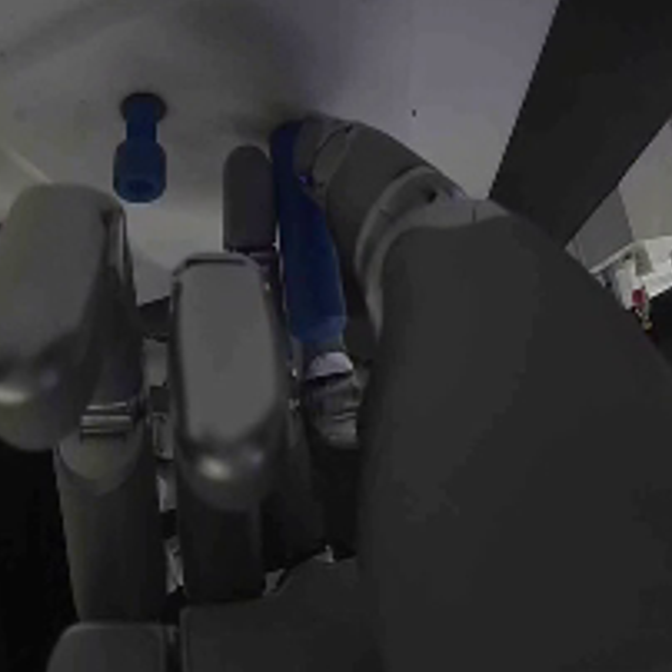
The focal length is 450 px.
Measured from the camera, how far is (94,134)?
4.44 inches

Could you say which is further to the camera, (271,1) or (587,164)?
(587,164)

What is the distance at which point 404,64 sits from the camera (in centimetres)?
11.7

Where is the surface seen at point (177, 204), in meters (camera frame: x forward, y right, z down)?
(0.159, -0.059, -0.038)

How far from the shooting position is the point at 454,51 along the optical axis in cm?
12.0

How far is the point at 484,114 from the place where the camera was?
0.153 m

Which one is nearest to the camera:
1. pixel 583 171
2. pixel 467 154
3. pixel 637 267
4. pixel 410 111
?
pixel 410 111

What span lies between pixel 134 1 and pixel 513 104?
0.431 feet

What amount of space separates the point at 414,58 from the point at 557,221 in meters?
0.213

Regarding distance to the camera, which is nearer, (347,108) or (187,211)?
(347,108)

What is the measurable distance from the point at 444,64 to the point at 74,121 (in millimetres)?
108

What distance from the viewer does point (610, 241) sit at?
4.530ft

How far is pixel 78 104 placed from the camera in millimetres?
101

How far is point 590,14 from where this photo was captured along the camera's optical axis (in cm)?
11.1

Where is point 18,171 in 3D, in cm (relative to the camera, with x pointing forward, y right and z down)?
(11.9, -10.0, -3.8)

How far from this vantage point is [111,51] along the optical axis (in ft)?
0.294

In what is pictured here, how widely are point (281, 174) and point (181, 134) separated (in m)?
0.031

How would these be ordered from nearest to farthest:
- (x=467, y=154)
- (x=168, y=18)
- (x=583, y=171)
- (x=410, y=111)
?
(x=168, y=18), (x=410, y=111), (x=467, y=154), (x=583, y=171)

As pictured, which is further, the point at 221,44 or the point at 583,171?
the point at 583,171

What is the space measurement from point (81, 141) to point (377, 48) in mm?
86

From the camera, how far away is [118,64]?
0.094 m

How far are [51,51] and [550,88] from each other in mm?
161

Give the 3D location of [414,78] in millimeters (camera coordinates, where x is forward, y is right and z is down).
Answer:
(128, 23, -64)
